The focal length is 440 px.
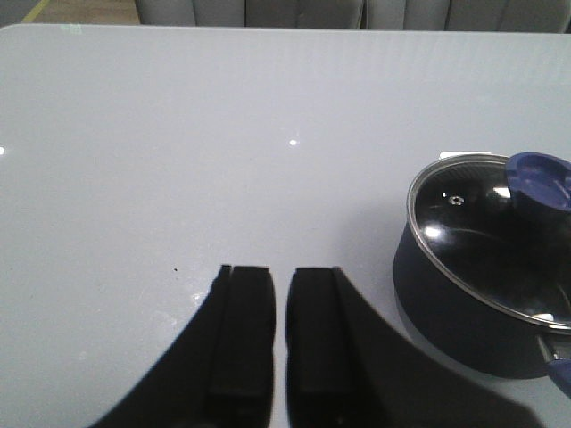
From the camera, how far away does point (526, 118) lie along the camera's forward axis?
624mm

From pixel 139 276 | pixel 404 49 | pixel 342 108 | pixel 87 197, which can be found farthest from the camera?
pixel 404 49

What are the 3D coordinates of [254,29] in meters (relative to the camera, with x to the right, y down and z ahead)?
(-0.057, -0.297, 0.794)

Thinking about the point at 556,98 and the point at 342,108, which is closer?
the point at 342,108

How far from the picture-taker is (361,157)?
53.5 centimetres

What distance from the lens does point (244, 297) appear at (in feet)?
0.33

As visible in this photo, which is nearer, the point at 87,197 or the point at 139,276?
the point at 139,276

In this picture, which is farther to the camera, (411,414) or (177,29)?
(177,29)

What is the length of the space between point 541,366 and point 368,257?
6.26 inches

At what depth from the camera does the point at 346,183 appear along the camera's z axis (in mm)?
496

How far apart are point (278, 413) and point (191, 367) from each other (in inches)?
10.34

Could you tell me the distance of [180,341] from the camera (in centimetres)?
8.6

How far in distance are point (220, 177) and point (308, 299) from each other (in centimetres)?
39.9

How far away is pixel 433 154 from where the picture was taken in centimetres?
54.7

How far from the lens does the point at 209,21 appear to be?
3.402 feet

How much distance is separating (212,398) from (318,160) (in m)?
0.46

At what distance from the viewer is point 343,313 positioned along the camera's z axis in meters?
0.10

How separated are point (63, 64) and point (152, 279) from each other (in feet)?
1.44

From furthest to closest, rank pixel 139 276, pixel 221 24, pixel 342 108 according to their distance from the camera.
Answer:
pixel 221 24
pixel 342 108
pixel 139 276

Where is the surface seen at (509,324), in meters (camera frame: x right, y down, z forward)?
(0.142, 0.082, 0.280)

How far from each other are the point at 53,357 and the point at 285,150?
322 mm

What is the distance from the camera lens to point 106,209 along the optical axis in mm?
447

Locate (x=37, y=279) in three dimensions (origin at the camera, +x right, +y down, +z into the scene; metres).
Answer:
(-0.215, 0.074, 0.380)
